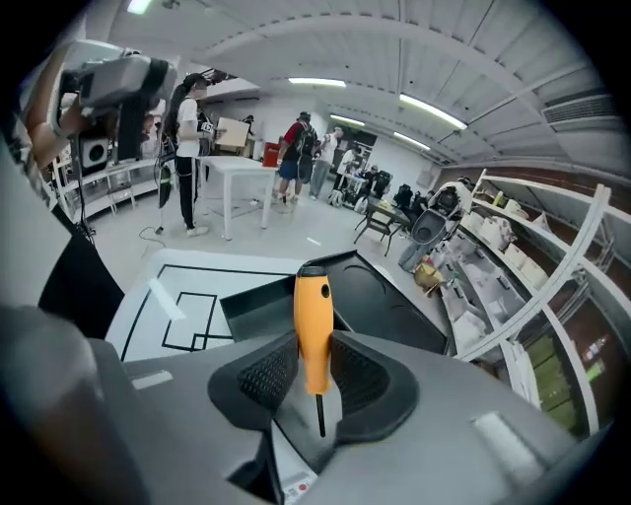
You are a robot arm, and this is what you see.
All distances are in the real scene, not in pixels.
<question>How much distance lies between the spot at column 308, row 209 and the spot at column 330, row 232, point to point?</question>
<answer>around 82 cm</answer>
<question>From the spot at column 380, row 329, how far is the spot at column 302, row 242?</question>
<answer>around 175 cm</answer>
<question>What is the depth value of the spot at column 380, row 261?</question>
<answer>around 208 cm</answer>
